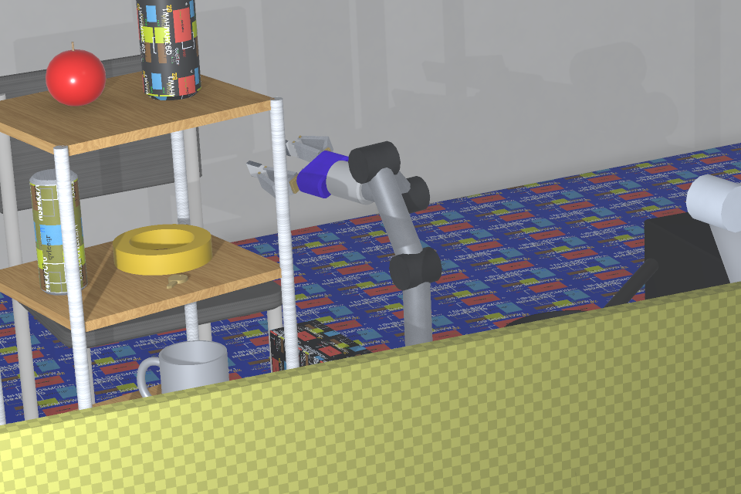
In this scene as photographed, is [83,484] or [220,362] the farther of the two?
[220,362]

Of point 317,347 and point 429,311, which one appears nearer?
point 317,347

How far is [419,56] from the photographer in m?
6.050

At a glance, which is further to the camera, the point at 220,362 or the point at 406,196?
the point at 406,196

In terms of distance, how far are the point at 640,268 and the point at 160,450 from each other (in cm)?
138.5

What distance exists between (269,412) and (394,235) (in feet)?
3.911

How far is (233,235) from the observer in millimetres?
5945

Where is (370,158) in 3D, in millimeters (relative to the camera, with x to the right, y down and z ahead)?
(1, -129, 3251)

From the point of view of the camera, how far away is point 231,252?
2.608m

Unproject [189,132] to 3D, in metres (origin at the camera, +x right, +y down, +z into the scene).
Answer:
(-0.359, -0.227, 4.429)

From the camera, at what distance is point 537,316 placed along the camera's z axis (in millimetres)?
3196

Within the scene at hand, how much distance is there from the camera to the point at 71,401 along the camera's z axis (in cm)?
493.7

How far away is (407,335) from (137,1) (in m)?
0.944

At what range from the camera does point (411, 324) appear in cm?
326.5

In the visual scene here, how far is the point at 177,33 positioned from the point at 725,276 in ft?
6.760

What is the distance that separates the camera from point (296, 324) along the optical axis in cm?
256.7

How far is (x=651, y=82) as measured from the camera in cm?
640.9

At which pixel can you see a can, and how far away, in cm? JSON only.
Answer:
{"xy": [53, 231], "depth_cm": 246.5}
